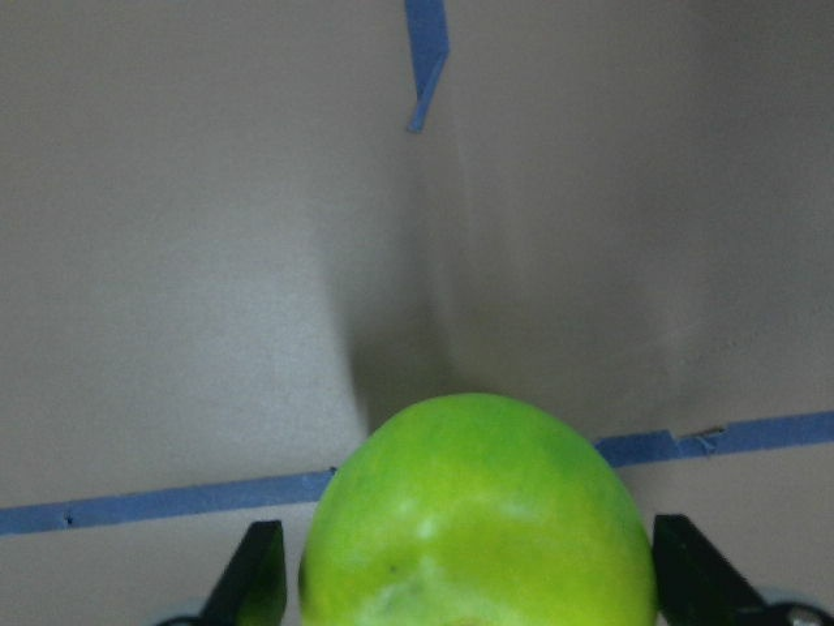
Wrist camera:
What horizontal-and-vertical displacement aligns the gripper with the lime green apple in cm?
0.0 cm to the right and 1.6 cm up
